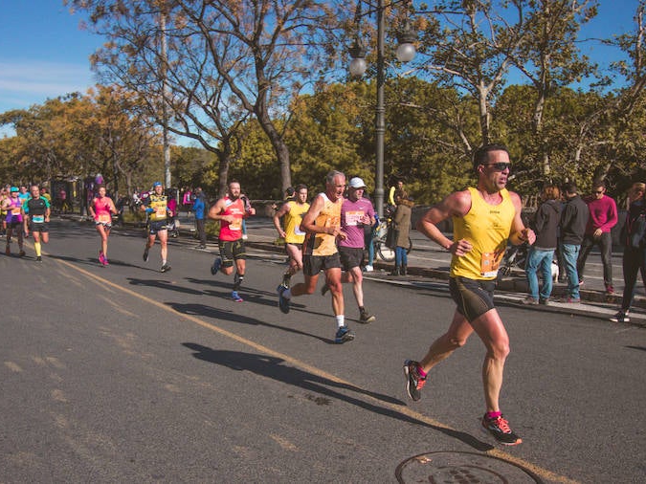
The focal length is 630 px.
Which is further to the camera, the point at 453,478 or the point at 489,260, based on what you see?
the point at 489,260

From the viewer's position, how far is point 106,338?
6.87 metres

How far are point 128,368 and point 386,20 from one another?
52.9 feet

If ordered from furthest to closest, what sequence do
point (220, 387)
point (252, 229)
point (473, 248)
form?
point (252, 229), point (220, 387), point (473, 248)

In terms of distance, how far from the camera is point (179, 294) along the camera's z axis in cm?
1007

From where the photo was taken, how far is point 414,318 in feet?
27.7

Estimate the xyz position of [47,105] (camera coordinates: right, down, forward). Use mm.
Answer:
(-26635, -13191, 58914)

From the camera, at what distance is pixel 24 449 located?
3.85m

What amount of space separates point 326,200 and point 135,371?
2.83 meters

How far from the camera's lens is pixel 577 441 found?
423 cm

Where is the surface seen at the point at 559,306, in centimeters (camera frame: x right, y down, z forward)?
(349, 96, 954)

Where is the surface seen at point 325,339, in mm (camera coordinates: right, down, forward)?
(29, 1095, 7072)

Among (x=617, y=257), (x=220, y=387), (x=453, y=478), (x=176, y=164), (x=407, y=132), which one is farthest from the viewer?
(x=176, y=164)

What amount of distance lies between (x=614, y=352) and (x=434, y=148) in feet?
43.6

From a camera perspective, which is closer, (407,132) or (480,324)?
(480,324)

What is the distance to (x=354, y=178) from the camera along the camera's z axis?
8021mm

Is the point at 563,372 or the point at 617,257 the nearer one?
the point at 563,372

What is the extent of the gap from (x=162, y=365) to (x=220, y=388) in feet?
3.07

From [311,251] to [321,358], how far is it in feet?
4.99

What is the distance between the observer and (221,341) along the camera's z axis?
22.3ft

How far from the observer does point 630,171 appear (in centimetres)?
1967

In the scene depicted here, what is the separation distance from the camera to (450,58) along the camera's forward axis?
1811cm

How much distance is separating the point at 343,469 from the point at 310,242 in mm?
3864
